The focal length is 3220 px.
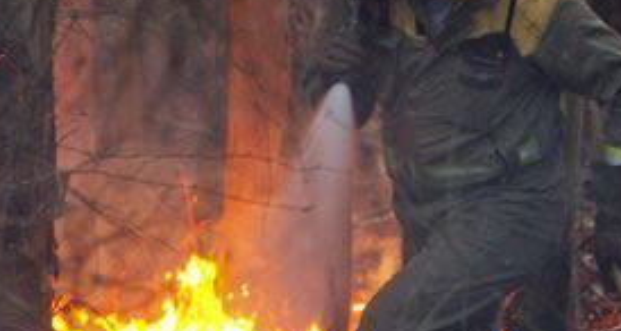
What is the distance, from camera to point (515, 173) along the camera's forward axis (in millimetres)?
11042

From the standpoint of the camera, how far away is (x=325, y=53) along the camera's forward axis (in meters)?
11.7

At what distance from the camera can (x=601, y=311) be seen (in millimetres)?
13823

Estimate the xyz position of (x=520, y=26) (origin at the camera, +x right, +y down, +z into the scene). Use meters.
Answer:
(0.69, -0.46, 10.61)

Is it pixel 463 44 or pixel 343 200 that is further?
pixel 343 200

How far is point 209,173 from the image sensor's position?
22.5 m

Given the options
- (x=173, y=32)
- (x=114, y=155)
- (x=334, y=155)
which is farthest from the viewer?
(x=173, y=32)

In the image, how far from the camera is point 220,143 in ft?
73.4

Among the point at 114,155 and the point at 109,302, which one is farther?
the point at 109,302

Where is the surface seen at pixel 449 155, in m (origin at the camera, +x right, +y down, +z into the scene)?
(0.48, -0.04, 11.14)

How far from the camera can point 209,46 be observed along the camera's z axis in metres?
23.1

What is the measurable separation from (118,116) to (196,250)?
83.1 inches

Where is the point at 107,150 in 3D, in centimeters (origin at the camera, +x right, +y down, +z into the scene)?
(-66, -5, 1052)

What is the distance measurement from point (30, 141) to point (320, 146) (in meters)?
1.82

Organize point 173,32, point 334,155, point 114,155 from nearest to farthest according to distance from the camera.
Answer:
point 114,155, point 334,155, point 173,32

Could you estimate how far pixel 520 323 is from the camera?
12027 mm

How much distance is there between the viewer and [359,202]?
23.1 metres

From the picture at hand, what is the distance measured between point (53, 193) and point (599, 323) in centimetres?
299

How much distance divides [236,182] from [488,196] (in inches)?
270

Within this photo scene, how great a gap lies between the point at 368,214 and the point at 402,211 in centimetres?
1091

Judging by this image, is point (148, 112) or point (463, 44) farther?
point (148, 112)

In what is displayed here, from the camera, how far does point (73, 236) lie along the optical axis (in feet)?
46.7

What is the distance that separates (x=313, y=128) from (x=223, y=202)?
235 inches
